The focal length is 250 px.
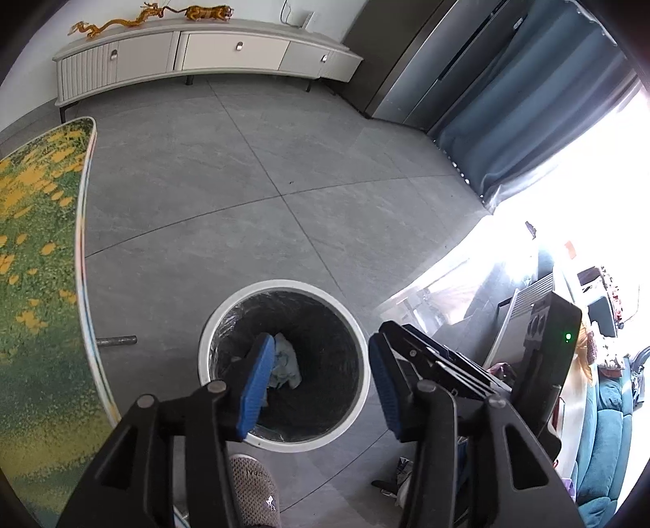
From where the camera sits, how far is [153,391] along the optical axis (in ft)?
1.344

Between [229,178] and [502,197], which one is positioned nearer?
[229,178]

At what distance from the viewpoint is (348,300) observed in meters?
0.737

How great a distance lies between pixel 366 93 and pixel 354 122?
0.936 feet

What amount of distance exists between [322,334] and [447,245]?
96.9 centimetres

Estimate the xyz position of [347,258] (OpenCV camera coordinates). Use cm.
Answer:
(8.6, -5.0, 81.0)

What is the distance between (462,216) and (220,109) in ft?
5.015

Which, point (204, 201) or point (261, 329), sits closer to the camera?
point (261, 329)

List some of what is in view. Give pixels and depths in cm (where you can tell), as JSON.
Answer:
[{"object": "low white cabinet", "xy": [202, 53]}, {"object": "round white trash bin", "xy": [284, 286], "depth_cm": 36.7}, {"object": "flowery cloth", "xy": [36, 284]}]

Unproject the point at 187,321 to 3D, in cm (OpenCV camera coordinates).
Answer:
(-31.4, 11.0, 51.6)

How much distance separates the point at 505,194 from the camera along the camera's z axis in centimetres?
158.9

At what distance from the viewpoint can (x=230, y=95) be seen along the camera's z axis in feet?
3.347

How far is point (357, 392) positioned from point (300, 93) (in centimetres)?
166.5

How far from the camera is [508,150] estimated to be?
4.518ft

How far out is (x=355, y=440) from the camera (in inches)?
21.39

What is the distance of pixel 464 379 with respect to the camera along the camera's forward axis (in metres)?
0.124

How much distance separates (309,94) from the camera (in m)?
1.349

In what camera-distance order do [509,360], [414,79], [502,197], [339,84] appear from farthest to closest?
[502,197]
[339,84]
[414,79]
[509,360]
